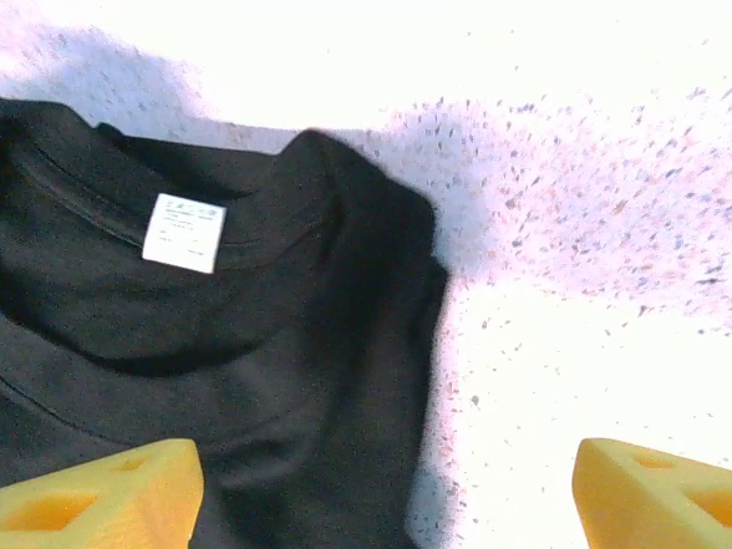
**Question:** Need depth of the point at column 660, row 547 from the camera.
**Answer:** 0.064 m

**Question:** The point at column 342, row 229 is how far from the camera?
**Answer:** 0.205 m

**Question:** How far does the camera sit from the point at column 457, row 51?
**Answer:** 0.226 m

